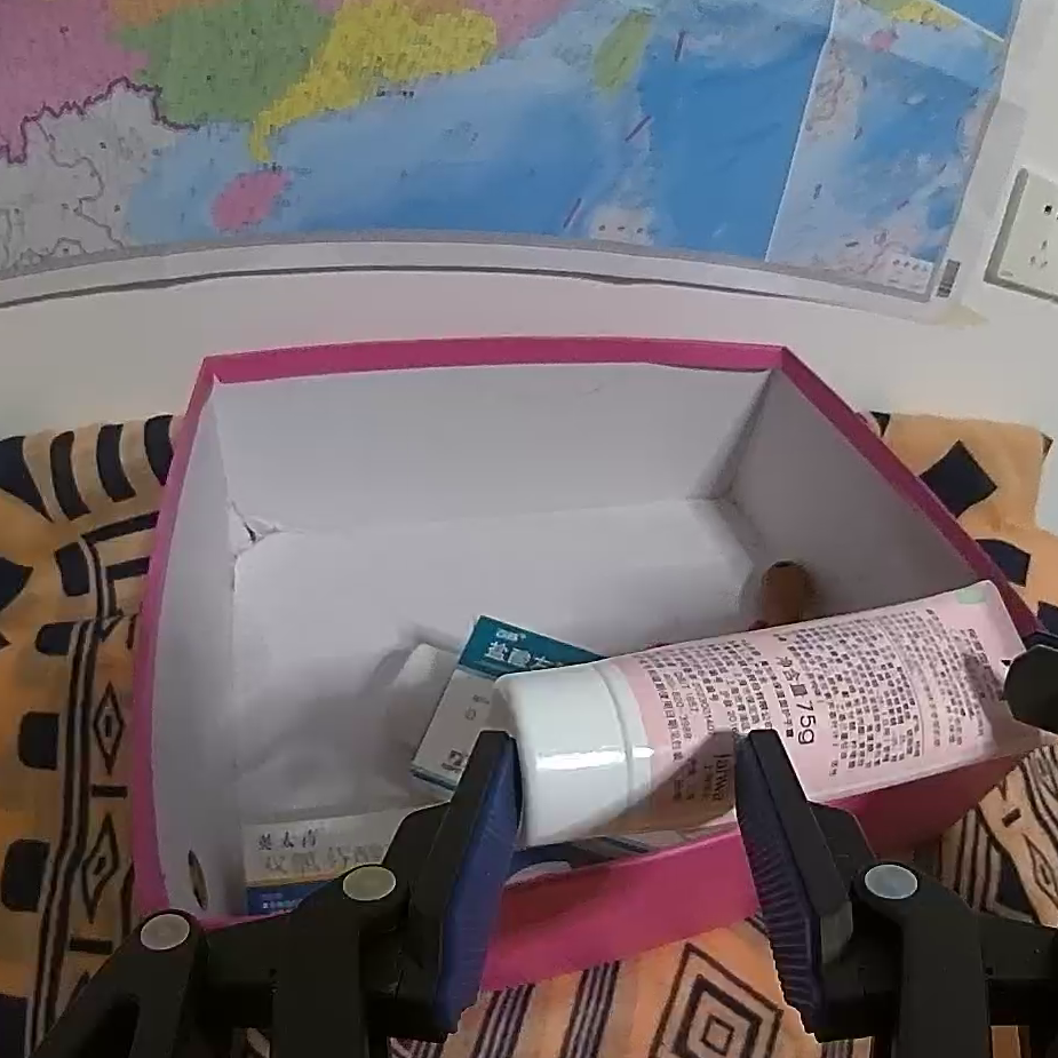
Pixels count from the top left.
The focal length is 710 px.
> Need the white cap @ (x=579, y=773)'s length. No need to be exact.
around 3 centimetres
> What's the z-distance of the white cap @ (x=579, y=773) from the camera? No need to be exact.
around 12 centimetres
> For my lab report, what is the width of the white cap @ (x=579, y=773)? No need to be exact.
around 2 centimetres
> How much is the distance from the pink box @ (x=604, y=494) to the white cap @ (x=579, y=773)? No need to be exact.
around 29 centimetres
